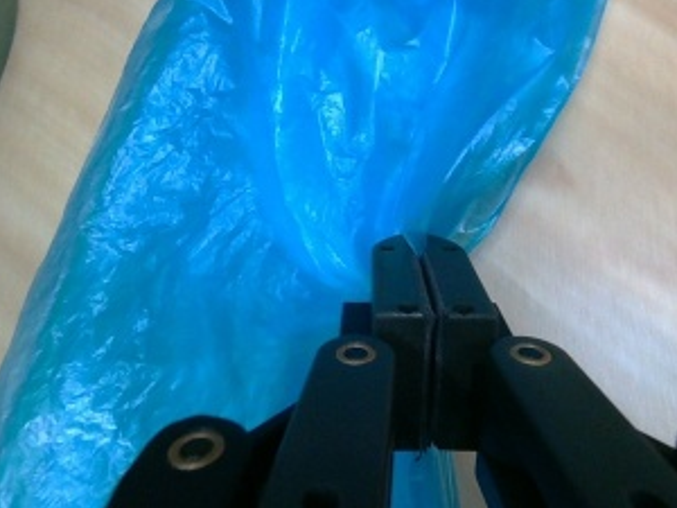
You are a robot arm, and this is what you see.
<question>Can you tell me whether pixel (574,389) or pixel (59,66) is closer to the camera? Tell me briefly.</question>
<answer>The nearer one is pixel (574,389).</answer>
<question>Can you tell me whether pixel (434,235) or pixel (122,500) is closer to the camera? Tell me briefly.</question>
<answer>The nearer one is pixel (122,500).</answer>
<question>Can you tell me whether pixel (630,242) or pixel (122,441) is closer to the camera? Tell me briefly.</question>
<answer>The nearer one is pixel (122,441).</answer>
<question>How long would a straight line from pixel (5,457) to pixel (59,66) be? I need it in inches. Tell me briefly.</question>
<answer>Roughly 4.0 inches in a straight line.</answer>
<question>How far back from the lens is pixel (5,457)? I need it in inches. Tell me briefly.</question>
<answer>It's about 3.5 inches away.</answer>
